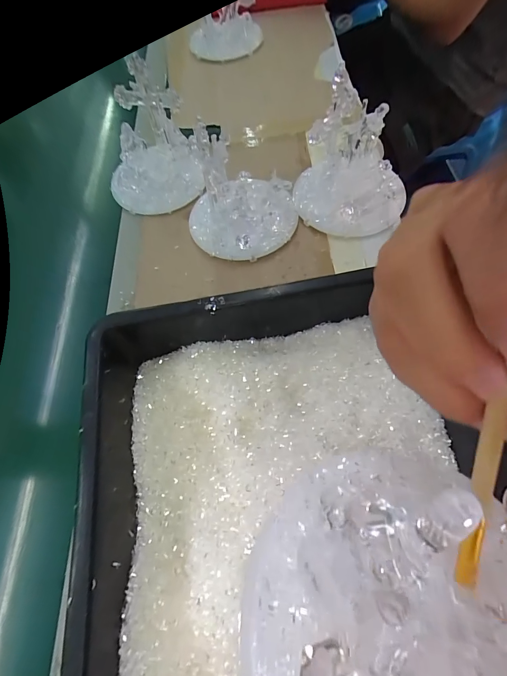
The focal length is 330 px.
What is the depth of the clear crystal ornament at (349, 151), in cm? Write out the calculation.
Edges: (344, 63), (304, 223)
Actual size ≈ 17.5 cm
Size in the image = √((344 − 304)² + (223 − 63)²) = 165 px
Distance from the camera = focal length × actual size / size in the image = 330 × 17.5 / 165 = 35.0 cm
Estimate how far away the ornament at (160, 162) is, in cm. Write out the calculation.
Edges: (136, 52), (131, 213)
Actual size ≈ 19.5 cm
Size in the image = √((136 − 131)² + (213 − 52)²) = 161 px
Distance from the camera = focal length × actual size / size in the image = 330 × 19.5 / 161 = 40.0 cm
